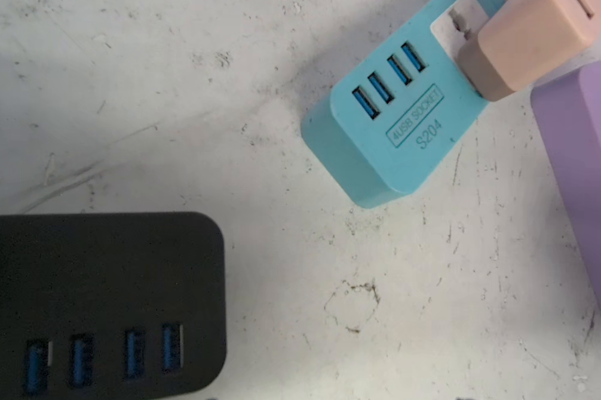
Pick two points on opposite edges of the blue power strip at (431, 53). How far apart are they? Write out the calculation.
True span: about 4.7 cm
Edge pixels: (405, 23), (481, 110)
Apparent span = sqrt((481 - 405)^2 + (110 - 23)^2) = 116 px
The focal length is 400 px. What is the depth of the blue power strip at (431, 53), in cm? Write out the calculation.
Distance from the camera = focal length * true span / apparent span = 400 * 4.7 / 116 = 16.2 cm
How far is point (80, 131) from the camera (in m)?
0.139
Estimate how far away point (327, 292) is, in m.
0.167
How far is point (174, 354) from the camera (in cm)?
11.4
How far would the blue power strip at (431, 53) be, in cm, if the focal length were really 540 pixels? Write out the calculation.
Distance from the camera = focal length * true span / apparent span = 540 * 4.7 / 116 = 21.9 cm
